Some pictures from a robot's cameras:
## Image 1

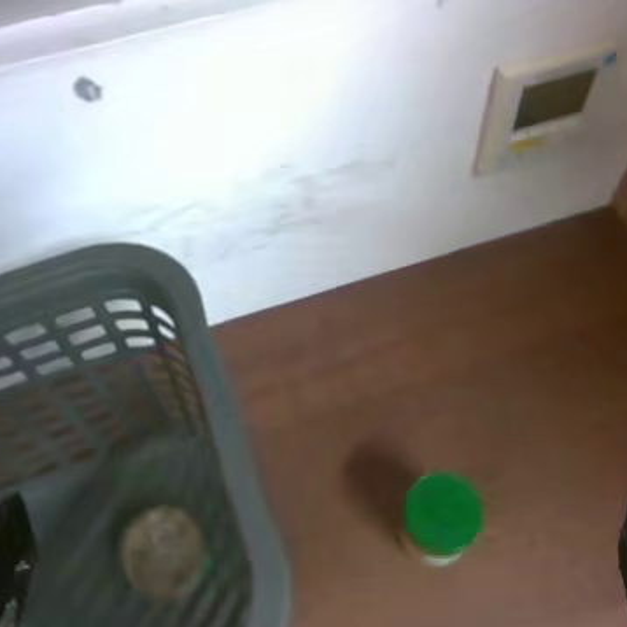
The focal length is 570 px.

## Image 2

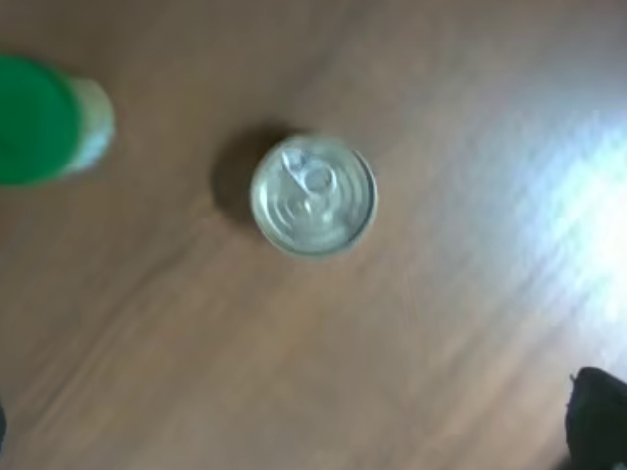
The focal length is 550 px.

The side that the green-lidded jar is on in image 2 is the left.
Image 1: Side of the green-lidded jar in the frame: right.
